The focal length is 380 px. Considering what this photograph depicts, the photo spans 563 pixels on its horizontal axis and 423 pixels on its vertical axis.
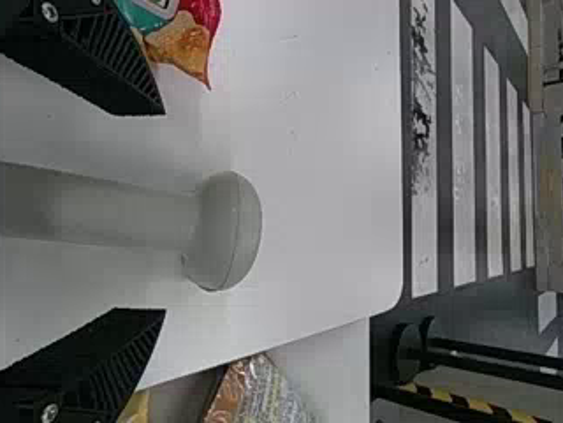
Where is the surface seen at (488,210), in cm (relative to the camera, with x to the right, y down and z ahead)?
(196.1, -0.9, 352.1)

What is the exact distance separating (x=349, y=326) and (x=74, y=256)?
346mm

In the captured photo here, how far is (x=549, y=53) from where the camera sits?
612.7cm

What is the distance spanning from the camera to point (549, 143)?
232.42 inches

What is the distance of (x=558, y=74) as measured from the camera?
5.635m

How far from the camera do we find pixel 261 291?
11.99 inches

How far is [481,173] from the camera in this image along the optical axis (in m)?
3.360

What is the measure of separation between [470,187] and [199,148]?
10.900 feet

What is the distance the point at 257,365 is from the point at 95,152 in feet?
0.655

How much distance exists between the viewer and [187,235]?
0.667 ft

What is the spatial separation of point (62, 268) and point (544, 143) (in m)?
7.037

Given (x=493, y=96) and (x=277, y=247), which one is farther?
(x=493, y=96)

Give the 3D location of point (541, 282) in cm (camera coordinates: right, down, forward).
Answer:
(374.6, 103.1, 530.9)

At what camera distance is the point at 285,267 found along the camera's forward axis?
32.6 centimetres

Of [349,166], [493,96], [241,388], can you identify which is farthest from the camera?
[493,96]

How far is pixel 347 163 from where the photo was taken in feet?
1.311

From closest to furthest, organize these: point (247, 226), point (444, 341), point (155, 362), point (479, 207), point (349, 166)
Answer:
point (247, 226) → point (155, 362) → point (349, 166) → point (444, 341) → point (479, 207)

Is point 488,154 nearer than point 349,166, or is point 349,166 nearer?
point 349,166

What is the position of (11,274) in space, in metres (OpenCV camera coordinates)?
(-0.129, 0.030, 0.188)

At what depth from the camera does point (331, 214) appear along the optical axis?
1.238ft

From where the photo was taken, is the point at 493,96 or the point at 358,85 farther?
the point at 493,96

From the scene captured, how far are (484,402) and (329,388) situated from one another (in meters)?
1.851

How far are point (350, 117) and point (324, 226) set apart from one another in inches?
4.99
